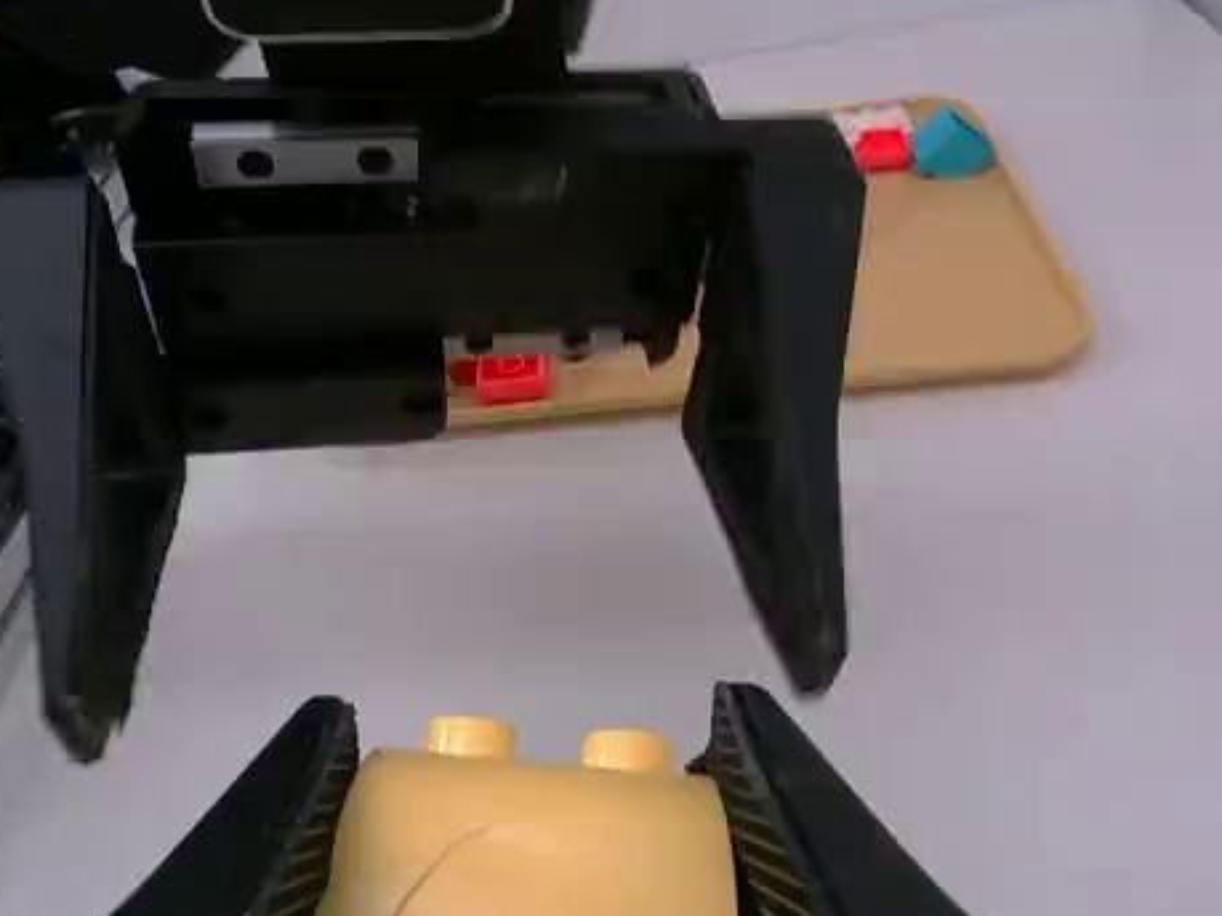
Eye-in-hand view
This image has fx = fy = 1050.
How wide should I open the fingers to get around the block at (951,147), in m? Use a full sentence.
The physical width of the block at (951,147) comes out to 0.040 metres.
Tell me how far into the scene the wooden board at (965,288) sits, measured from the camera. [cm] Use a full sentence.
Measured from the camera, the wooden board at (965,288) is 51.7 centimetres away.
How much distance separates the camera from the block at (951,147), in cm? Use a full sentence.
In camera coordinates, the block at (951,147) has a depth of 59.1 centimetres.
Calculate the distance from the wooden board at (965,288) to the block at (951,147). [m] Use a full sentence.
The actual distance between the wooden board at (965,288) and the block at (951,147) is close to 0.115 metres.
